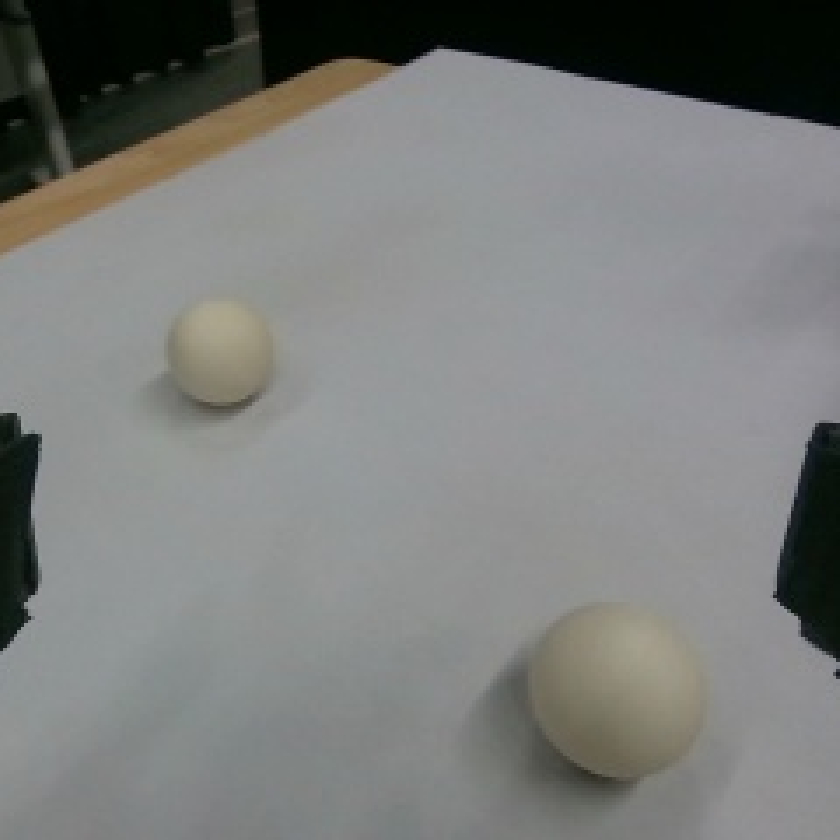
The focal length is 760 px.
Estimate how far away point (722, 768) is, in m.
0.185
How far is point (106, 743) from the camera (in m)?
0.195
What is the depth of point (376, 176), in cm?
43.2
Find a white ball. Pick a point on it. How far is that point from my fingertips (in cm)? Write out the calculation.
Where the fingertips would meet: at (405, 464), depth ≈ 11.2 cm
White ball: at (617, 684), depth ≈ 16.4 cm
Ahead = object depth - fingertip depth = 16.4 - 11.2 = 5.2 cm
Right of the fingertips ≈ 5.1 cm
Down from the fingertips ≈ 5.1 cm
Distance = √(ahead² + right² + down²) = √(5.2² + 5.1² + 5.1²) = 8.9 cm
